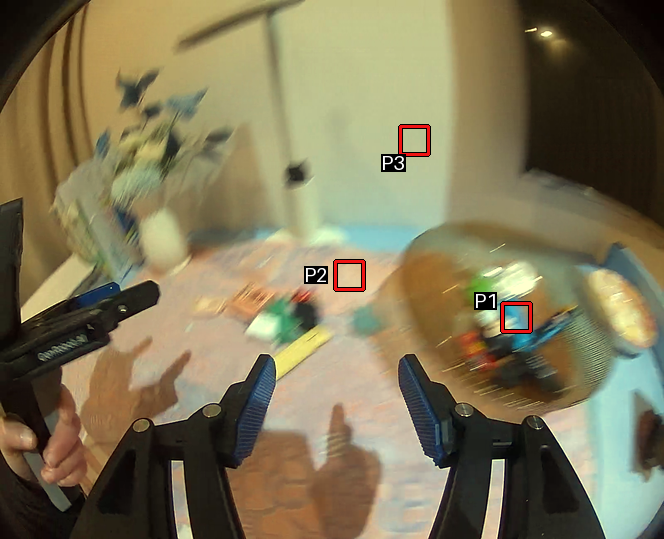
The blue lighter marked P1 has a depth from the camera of 9.7 inches.
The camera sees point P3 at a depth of 13.8 inches.
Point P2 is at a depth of 13.6 inches.
